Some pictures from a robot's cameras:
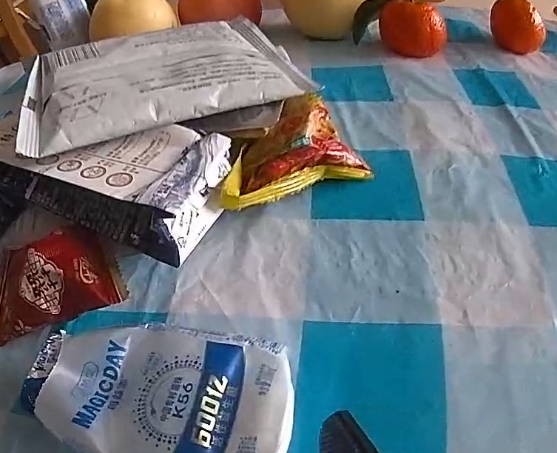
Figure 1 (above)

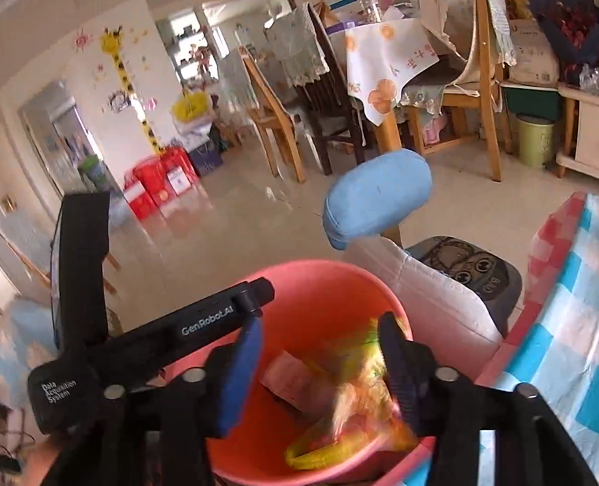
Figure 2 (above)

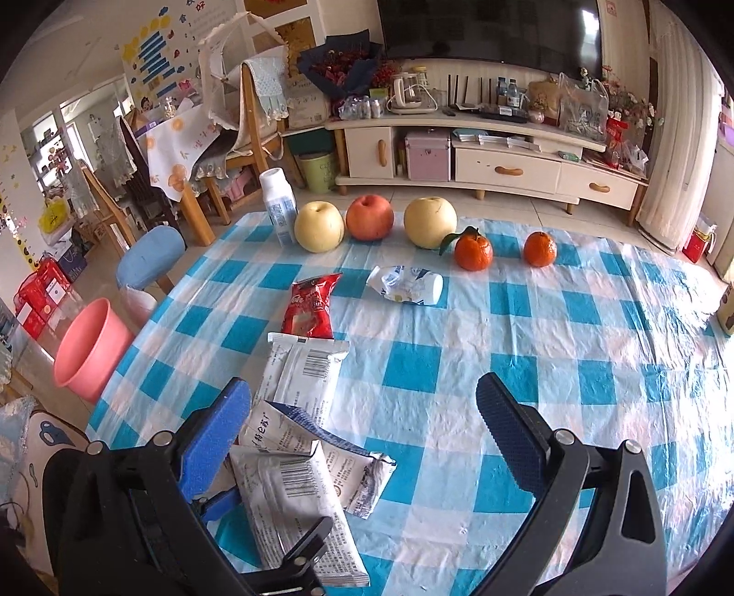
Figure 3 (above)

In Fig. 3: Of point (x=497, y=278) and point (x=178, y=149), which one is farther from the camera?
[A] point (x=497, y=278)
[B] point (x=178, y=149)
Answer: B
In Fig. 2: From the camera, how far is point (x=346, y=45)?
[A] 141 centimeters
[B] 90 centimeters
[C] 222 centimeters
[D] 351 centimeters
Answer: B
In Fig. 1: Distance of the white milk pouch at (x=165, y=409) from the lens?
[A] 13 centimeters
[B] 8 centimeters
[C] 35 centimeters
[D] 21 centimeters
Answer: A
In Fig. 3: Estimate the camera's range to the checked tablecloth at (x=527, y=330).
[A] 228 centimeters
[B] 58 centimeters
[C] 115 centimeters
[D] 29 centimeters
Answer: D
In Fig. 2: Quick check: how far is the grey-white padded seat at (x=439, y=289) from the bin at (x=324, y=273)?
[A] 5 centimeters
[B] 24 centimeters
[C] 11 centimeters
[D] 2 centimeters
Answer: C
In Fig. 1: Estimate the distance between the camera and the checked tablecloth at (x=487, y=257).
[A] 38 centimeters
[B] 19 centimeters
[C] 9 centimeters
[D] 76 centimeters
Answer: B
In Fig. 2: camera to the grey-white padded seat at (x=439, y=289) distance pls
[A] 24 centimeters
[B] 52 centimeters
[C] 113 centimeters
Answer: A
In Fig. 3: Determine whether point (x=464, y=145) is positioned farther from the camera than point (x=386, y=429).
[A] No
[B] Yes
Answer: B
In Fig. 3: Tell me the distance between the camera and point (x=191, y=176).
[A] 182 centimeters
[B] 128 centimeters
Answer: B
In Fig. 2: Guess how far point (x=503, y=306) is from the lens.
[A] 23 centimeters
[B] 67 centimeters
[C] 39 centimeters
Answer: C
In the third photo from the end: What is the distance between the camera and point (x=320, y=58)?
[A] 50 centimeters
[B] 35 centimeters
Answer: B
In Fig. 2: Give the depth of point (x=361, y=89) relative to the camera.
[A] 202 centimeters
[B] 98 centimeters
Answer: B
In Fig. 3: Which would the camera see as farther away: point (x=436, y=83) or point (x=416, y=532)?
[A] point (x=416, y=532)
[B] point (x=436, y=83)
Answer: B
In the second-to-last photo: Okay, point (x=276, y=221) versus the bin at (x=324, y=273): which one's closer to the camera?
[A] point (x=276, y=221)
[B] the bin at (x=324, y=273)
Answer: B
